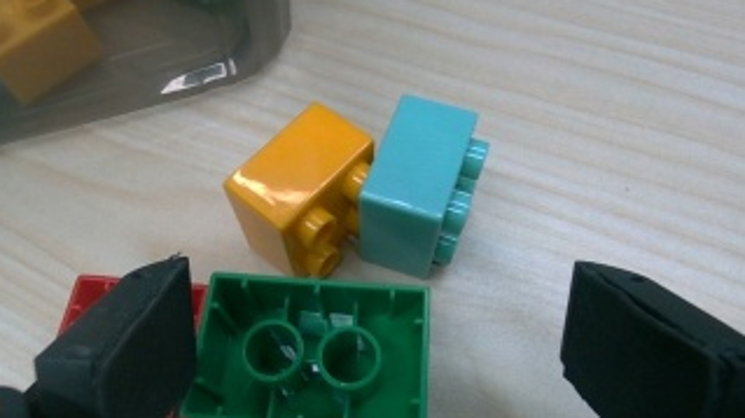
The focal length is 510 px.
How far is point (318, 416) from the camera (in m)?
0.110
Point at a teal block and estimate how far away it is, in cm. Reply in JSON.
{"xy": [419, 190], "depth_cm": 11.1}
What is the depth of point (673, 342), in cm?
6.7
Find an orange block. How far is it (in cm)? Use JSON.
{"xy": [295, 190], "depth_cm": 11.3}
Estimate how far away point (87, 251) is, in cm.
14.6
